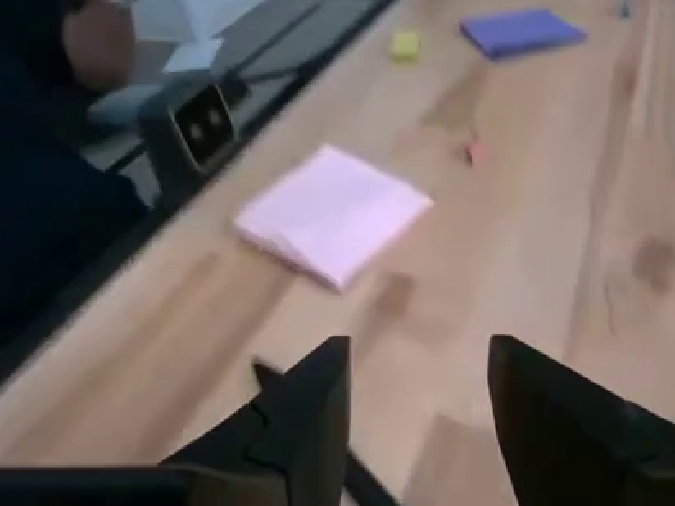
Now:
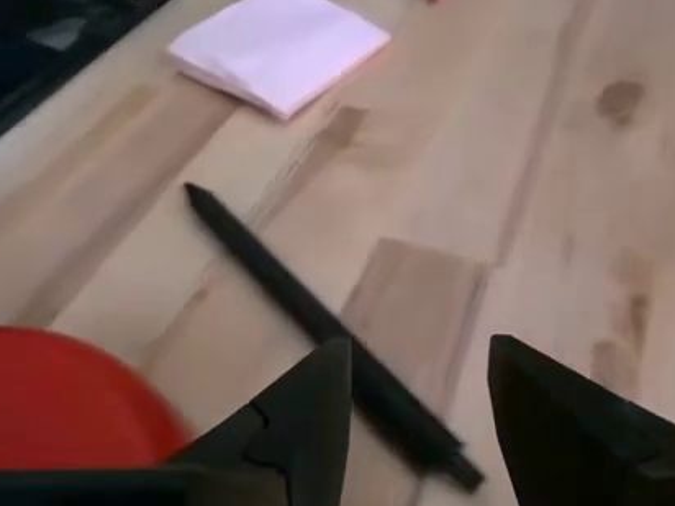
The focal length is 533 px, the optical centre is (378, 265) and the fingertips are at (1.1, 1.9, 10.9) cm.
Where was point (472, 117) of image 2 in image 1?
[514, 283]
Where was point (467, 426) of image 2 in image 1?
out of view
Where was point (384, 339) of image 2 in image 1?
out of view
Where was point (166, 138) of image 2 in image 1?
[233, 308]
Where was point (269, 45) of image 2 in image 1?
[324, 216]
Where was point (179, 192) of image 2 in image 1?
[248, 365]
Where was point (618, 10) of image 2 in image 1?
[644, 168]
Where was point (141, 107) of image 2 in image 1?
[210, 275]
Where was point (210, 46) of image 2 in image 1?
[270, 220]
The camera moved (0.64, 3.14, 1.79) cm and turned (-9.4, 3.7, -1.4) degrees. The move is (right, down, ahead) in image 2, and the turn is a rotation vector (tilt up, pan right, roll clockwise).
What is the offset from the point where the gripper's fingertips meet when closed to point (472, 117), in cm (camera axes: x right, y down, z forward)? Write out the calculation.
Same point in image 1: (514, 283)
Lens distortion: small
Without the rotation = (514, 283) rotated by (9.4, -3.7, 1.4) degrees = (479, 198)
Disparity in y = 198 - 117 = 81 px
Pixels from centre = 198 - 265 = -67 px
Depth = (focal length * move down - pixels from centre * move ahead) / disparity = (533 * 3.14 - (-67) * 1.79) / 81 = (1673.62 - (-119.93)) / 81 = 1793.55 / 81 = 22.1 cm
Right of the camera = (x - centre x) * depth / focal length = (472 - 378) * 22.1 / 533 = 3.9 cm
Down from the camera = (y - centre y) * depth / focal length = (117 - 265) * 22.1 / 533 = -6.1 cm
Offset = (right, down, depth) - fingertips = (3.9, -6.1, 22.1) - (1.1, 1.9, 10.9) = (2.8, -8.0, 11.2) cm
Is that point where the fingertips would close? no
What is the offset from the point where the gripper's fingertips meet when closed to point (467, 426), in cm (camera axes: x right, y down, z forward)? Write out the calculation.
Same point in image 1: out of view, so can't triangulate
Estimated depth ≈ 13.9 cm
Right of the camera = (x - centre x) * depth / focal length = (467 - 378) * 13.9 / 533 = 2.3 cm
Down from the camera = (y - centre y) * depth / focal length = (426 - 265) * 13.9 / 533 = 4.2 cm
Offset = (right, down, depth) - fingertips = (2.3, 4.2, 13.9) - (1.1, 1.9, 10.9) = (1.2, 2.3, 3.0) cm
Is that point where the fingertips would close? no
